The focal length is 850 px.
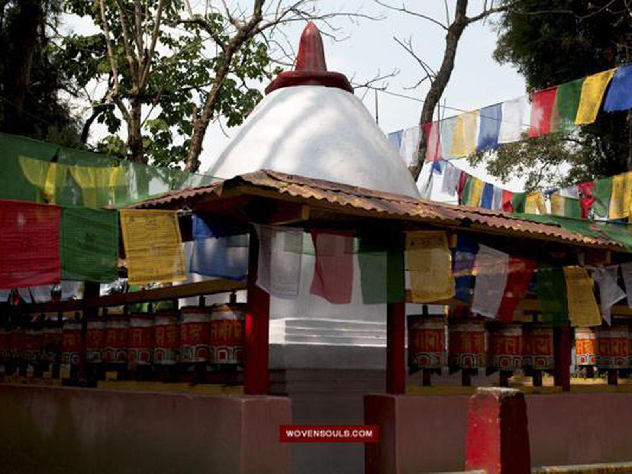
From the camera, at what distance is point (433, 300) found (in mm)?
8085

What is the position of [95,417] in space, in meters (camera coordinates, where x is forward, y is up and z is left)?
(8.13, -1.73, 2.10)

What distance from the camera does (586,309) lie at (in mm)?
9237

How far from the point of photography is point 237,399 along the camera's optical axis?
6537mm

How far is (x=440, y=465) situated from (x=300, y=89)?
5.83 meters

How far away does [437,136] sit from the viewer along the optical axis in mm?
16091

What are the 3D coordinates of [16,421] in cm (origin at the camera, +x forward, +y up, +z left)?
(936, -203, 329)

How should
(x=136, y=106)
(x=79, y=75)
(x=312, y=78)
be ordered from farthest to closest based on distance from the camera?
1. (x=79, y=75)
2. (x=136, y=106)
3. (x=312, y=78)

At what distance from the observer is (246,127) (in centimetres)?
1151

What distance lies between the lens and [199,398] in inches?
273

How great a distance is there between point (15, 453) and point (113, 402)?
2088 millimetres

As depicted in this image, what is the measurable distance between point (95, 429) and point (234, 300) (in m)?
1.85

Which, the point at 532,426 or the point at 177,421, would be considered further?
the point at 532,426

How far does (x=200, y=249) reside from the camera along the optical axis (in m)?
7.56

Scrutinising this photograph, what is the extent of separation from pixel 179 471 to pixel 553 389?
4.20 meters

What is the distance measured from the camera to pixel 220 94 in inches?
703

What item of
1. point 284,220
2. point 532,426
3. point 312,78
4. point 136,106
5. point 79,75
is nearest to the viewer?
point 284,220

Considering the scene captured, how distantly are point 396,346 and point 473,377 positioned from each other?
2.70 metres

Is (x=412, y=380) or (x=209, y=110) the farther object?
(x=209, y=110)

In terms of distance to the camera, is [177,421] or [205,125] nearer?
[177,421]

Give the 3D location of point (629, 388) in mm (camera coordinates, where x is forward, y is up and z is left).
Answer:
(10030, -1807, -3729)

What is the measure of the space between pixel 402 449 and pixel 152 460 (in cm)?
216

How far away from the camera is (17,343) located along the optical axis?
1032 cm
